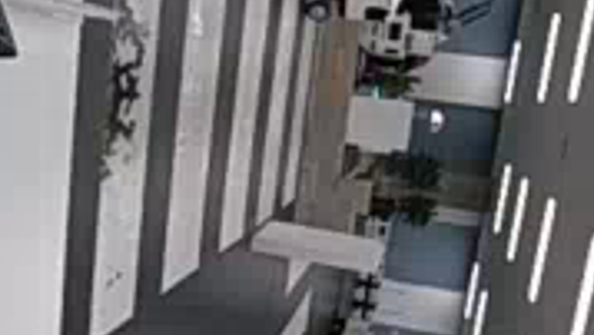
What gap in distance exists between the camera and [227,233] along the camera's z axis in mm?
4325

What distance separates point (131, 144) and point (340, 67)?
5.066 metres

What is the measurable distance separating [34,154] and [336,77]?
6.992 metres

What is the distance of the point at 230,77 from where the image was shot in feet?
12.944

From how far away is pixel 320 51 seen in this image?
6796 mm

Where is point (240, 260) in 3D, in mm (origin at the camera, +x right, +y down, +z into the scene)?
(-386, 634, 4836)

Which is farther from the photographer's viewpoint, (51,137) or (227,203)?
(227,203)

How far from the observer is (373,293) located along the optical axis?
1449.1 cm

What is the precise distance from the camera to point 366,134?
29.260ft

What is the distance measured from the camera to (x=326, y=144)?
746.8cm

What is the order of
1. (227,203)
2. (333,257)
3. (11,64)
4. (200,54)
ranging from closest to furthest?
(11,64), (200,54), (227,203), (333,257)

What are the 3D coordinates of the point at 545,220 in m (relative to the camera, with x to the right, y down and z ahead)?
(2.952, 0.646, 8.673)

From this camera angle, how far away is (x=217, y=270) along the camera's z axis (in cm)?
421.0

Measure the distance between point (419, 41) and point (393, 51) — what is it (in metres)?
0.697

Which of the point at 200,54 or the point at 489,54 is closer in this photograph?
the point at 200,54

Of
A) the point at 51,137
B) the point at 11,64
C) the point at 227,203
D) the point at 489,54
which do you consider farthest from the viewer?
the point at 489,54

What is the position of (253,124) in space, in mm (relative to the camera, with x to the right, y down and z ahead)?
(-280, -268, 4631)

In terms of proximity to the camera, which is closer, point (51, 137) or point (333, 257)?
point (51, 137)

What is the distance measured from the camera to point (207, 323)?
163.55 inches

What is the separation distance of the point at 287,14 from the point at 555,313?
4305mm

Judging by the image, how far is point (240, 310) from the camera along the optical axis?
16.641 ft

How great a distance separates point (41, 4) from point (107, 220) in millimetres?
2098

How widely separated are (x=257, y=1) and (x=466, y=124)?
10506mm
